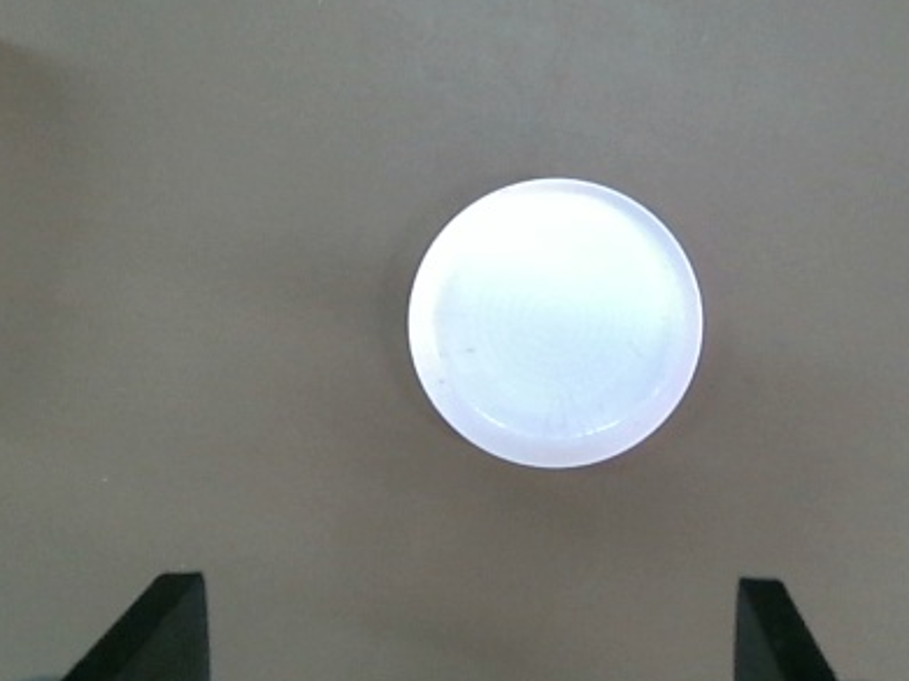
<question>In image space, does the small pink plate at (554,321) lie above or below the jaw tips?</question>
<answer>The small pink plate at (554,321) appears above the jaw tips in the 2D image.</answer>
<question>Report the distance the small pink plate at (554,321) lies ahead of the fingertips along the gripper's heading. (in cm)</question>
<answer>41.3 cm in the pointing direction.</answer>
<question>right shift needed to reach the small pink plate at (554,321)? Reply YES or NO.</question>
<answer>YES.</answer>
